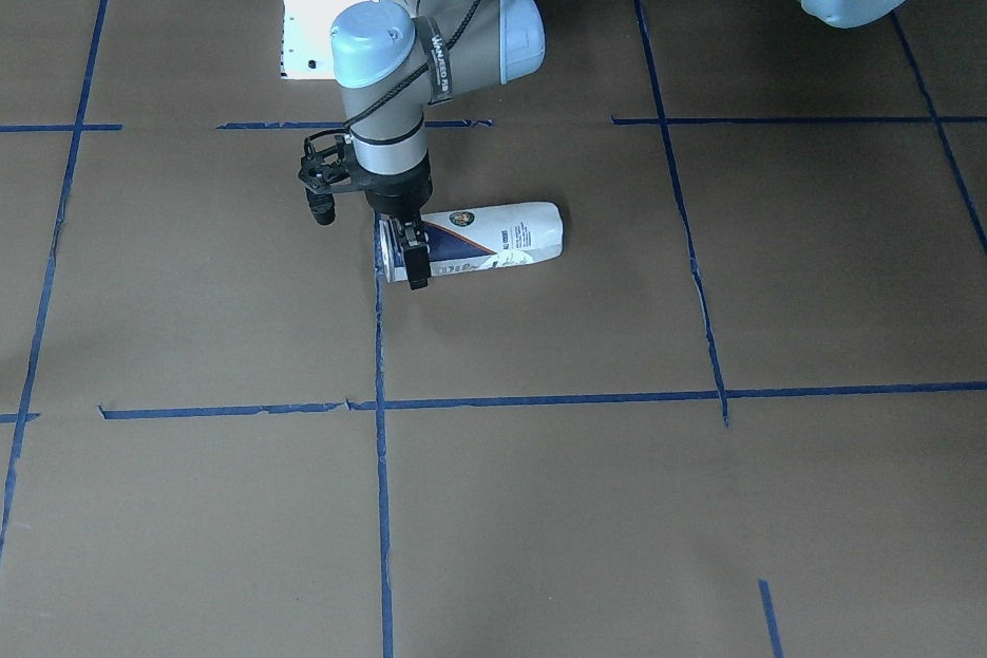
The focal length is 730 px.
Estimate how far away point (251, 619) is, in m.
0.735
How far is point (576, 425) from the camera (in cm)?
83.6
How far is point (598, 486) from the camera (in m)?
0.809
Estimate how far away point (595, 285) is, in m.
0.911
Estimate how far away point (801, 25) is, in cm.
111.0
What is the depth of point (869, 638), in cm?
75.4
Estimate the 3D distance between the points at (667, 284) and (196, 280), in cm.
58.4
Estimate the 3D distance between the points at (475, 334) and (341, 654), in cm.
37.7
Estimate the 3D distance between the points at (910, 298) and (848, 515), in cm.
30.6
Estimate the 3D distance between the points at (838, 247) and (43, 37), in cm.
112.2
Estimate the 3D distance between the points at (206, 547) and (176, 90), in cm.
61.8
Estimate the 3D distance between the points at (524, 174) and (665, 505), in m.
0.452
